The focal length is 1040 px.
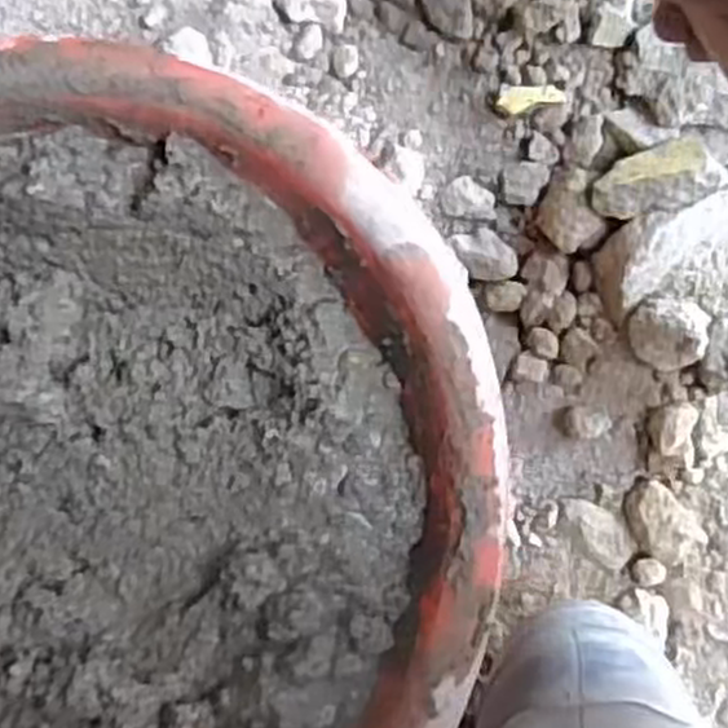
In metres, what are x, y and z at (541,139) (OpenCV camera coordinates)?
(0.092, -0.117, 0.521)

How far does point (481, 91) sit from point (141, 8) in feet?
0.555

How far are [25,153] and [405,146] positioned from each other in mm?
221

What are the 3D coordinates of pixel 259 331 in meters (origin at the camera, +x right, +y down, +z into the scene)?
(-0.035, -0.012, 0.358)

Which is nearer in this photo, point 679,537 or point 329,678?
point 329,678

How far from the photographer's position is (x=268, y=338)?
0.356 metres

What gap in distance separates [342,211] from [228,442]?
87 mm

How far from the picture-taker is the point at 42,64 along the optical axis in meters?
0.316

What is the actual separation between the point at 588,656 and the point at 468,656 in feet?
0.518

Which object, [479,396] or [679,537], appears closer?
[479,396]

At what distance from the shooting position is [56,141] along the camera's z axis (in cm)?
33.6

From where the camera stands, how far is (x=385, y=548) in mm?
355

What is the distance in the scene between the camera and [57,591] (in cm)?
36.5

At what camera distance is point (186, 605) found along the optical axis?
0.356 meters

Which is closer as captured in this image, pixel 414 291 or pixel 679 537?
pixel 414 291

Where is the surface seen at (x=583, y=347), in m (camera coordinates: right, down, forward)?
(0.115, -0.010, 0.538)

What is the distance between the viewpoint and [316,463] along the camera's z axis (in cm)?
35.4

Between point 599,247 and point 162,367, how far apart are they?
0.266 m

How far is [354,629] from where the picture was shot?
1.127ft

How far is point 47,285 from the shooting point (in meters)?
0.359

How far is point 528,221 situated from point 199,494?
10.01 inches
